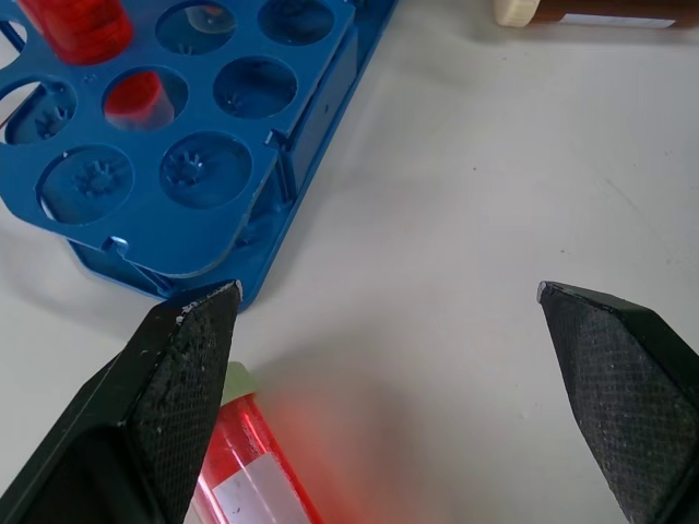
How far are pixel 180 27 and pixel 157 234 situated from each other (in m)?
0.094

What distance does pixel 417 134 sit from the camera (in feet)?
0.634

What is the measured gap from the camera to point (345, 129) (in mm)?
194

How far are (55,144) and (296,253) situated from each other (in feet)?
0.285

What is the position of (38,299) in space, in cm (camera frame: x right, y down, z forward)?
(-11.9, 1.4, 16.4)

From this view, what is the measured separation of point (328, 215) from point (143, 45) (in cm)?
8.8

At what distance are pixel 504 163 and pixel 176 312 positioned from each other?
158 millimetres

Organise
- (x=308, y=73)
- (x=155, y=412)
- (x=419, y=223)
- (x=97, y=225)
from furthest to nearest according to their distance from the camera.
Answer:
1. (x=419, y=223)
2. (x=308, y=73)
3. (x=97, y=225)
4. (x=155, y=412)

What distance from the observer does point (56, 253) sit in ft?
0.552

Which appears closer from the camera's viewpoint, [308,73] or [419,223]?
[308,73]

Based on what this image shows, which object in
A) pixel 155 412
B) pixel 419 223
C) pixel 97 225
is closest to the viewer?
pixel 155 412

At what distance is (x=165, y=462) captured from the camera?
63 mm

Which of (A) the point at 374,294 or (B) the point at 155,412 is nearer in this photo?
(B) the point at 155,412

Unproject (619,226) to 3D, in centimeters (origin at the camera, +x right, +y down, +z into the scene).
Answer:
(11.2, -1.5, 17.7)

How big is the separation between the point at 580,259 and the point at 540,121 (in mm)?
69

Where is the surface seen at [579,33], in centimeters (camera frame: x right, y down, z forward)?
(11.7, -11.8, 21.8)

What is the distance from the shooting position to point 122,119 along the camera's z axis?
158 mm

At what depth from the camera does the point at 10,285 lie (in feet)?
0.544

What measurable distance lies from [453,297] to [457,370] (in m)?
0.028

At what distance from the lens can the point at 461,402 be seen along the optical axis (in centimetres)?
14.9

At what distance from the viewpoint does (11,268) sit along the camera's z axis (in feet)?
0.550

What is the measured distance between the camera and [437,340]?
15.8cm

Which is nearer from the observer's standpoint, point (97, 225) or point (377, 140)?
point (97, 225)
